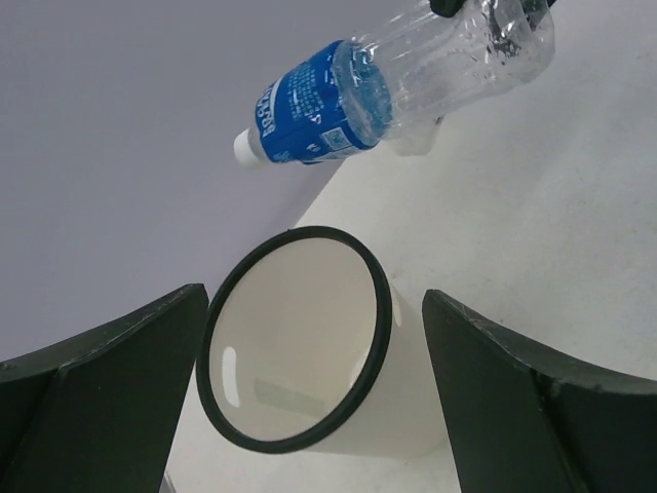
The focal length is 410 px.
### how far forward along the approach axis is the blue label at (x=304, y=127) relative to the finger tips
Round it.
Estimated 0.11 metres.

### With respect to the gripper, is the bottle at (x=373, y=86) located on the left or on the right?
Right, as far as I can tell.

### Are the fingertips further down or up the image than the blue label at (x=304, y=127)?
In the image, the fingertips appear further down.

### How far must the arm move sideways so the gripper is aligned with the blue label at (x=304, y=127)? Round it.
Roughly 0.01 metres left.

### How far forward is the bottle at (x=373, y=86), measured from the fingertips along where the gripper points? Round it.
The bottle at (x=373, y=86) is 0.12 metres ahead.

